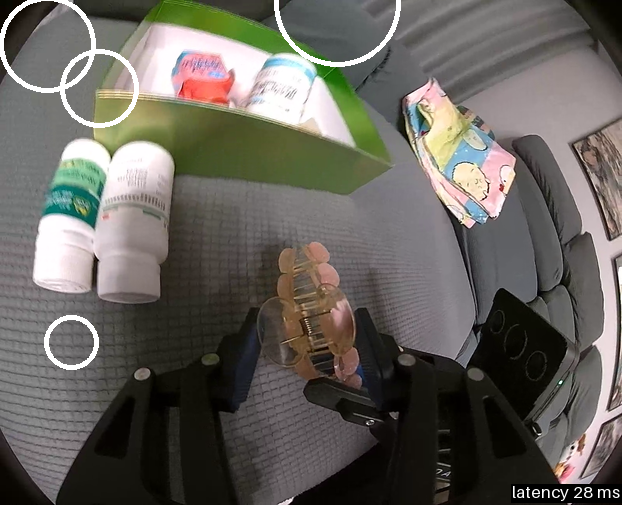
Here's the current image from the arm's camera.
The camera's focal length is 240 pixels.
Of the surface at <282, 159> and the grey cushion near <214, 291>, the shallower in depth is the grey cushion near <214, 291>.
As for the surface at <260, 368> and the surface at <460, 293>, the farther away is the surface at <460, 293>.
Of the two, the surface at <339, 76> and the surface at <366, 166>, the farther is the surface at <339, 76>.
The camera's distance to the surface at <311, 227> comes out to 213mm.
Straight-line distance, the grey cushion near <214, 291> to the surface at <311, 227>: 109mm.
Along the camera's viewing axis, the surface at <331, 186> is 226mm out.
